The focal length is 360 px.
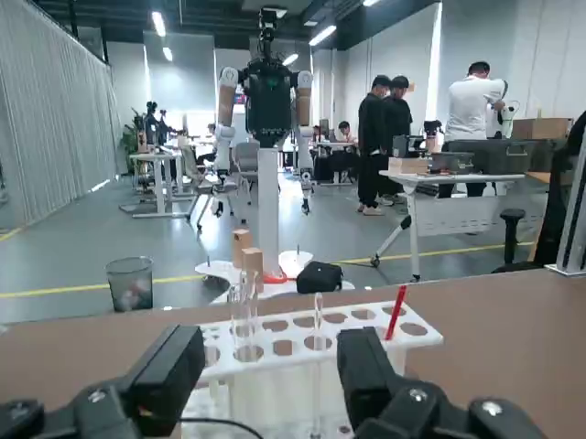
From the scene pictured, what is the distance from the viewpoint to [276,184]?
207.1cm

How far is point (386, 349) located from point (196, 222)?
3889 mm

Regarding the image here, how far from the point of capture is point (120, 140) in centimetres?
738.7

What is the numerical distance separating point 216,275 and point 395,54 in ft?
20.35

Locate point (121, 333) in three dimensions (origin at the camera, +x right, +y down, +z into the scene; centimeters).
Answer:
(-23.3, 14.7, 46.9)

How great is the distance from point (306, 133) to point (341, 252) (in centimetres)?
129.8

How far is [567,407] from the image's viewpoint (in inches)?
13.73

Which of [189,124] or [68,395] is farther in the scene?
[189,124]

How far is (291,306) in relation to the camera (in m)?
0.54

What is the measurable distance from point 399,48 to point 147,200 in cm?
526.0

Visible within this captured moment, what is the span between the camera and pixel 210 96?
6966 mm

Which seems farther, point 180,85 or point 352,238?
point 180,85

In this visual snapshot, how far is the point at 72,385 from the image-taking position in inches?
14.63

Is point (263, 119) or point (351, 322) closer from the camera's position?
point (351, 322)

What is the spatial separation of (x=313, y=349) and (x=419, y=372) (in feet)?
0.61

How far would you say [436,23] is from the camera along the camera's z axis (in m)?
5.79

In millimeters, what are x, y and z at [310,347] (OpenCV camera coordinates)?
(12, 102, 290)

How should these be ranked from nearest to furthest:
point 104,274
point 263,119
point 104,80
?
point 263,119 → point 104,274 → point 104,80

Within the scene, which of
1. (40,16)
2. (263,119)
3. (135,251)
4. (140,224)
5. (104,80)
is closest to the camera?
(263,119)

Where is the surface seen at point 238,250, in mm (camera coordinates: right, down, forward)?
(-366, 172, 2262)

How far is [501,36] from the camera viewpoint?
15.796 feet

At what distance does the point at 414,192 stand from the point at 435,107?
4360 mm

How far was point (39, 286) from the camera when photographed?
92.41 inches
